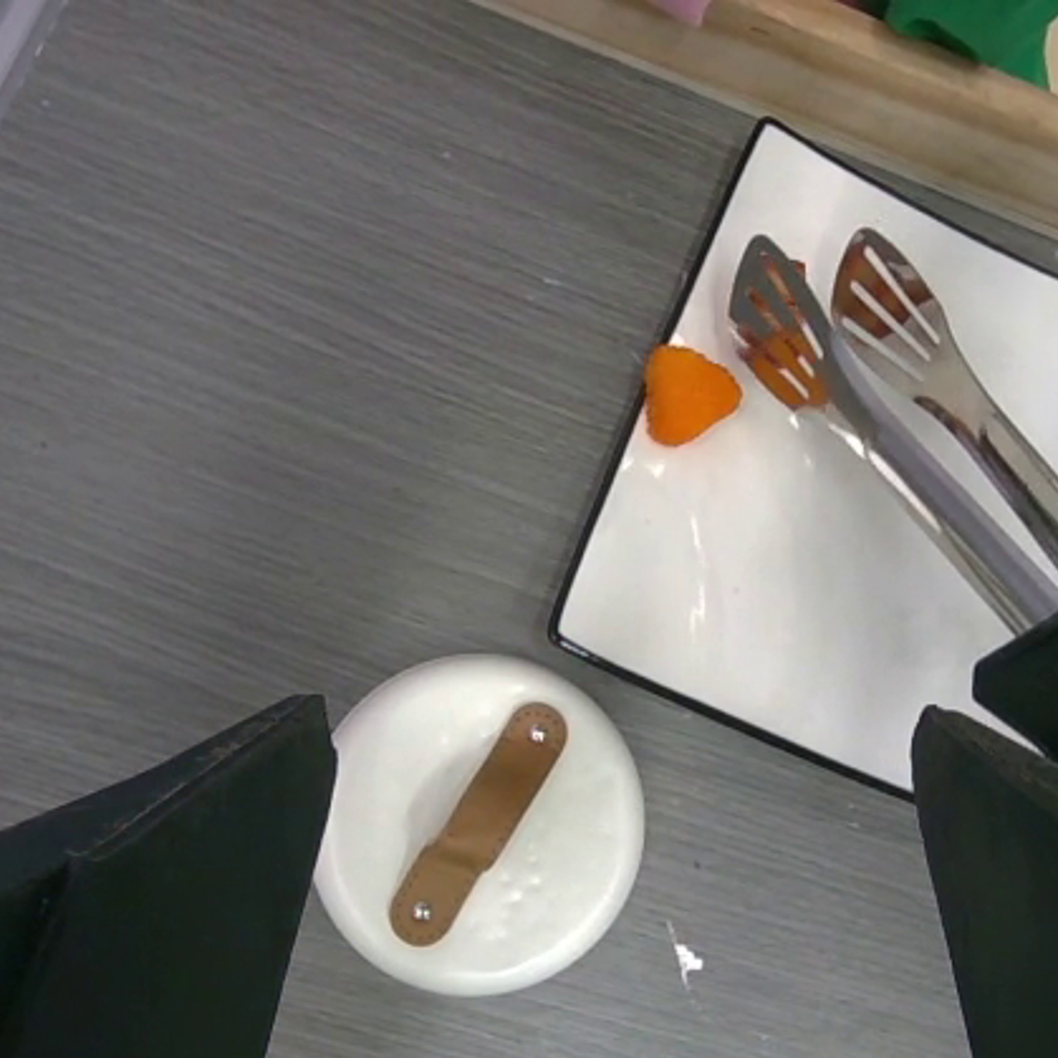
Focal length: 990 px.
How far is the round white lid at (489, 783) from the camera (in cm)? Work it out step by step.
Physical size ≈ 10.3 cm
Edge pixels: (461, 993), (506, 657)
Apparent size = √((506 − 461)² + (993 − 657)²) = 339 px
Distance = focal length × physical size ÷ apparent size = 990 × 10.3 ÷ 339 = 30.1 cm
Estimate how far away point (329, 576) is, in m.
0.333
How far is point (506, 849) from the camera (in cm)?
30.5
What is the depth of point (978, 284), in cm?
38.1
